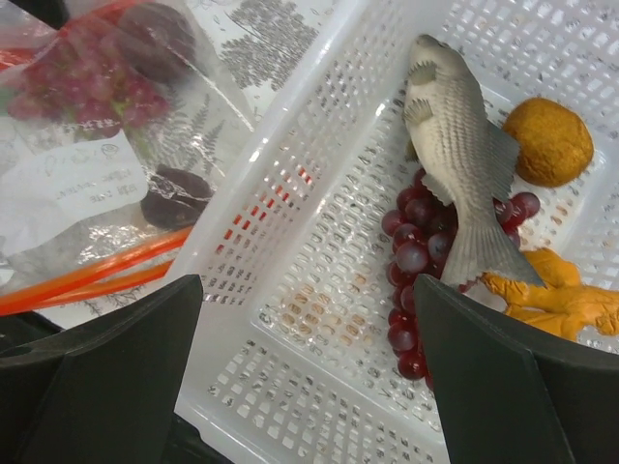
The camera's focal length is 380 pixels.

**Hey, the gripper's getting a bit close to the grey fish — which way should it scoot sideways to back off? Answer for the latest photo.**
Left.

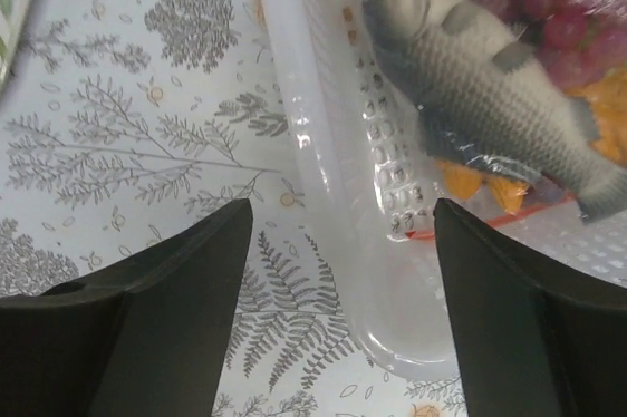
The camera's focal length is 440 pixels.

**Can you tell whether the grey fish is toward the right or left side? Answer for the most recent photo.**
Right.

